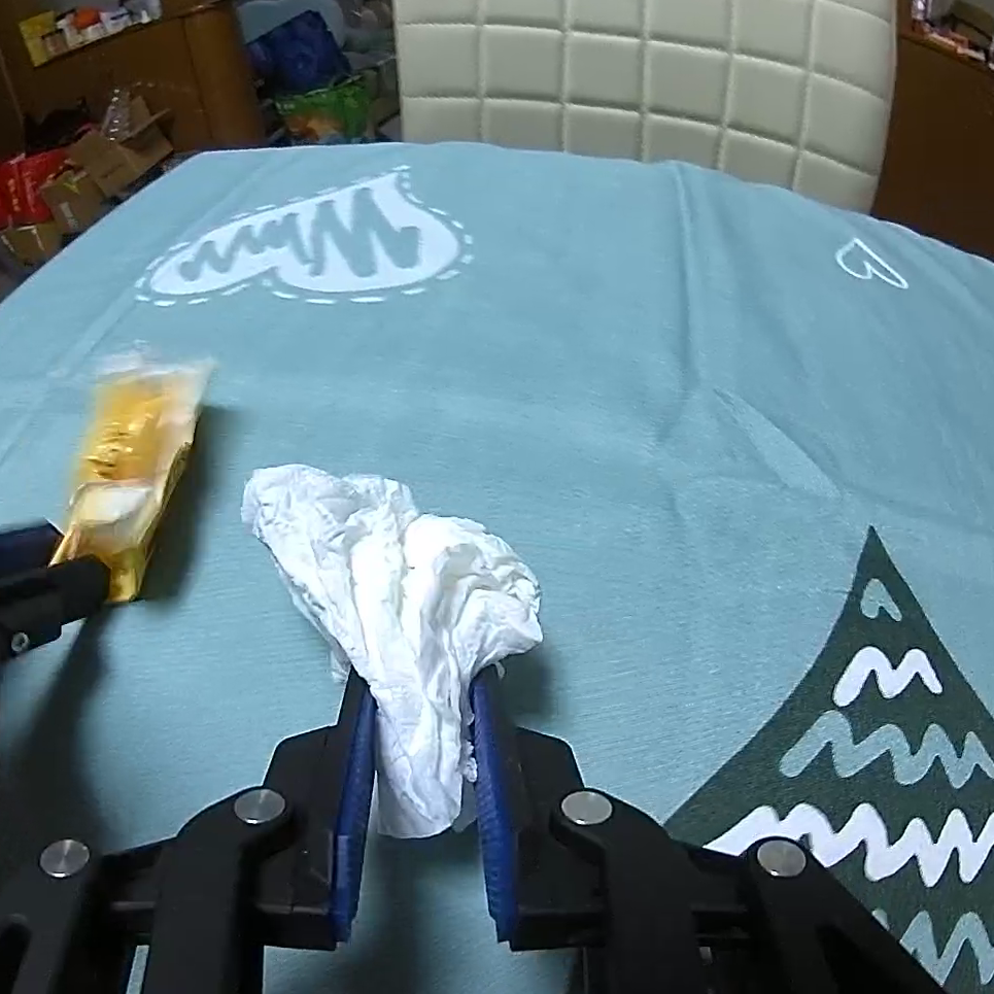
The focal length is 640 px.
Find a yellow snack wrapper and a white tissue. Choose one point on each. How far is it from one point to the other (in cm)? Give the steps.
Yellow snack wrapper: pixel (142, 432), depth ≈ 17.1 cm
White tissue: pixel (422, 598), depth ≈ 10.9 cm
Offset across the image ≈ 9.1 cm
Depth offset = 17.1 − 10.9 = 6.2 cm
Distance = √(offset across the image² + depth offset²) = √(9.1² + 6.2²) = 11.0 cm
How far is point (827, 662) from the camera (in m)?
0.133
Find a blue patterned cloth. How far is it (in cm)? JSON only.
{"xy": [886, 552], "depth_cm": 14.9}
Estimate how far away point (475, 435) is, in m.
0.190
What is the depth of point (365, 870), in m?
0.118
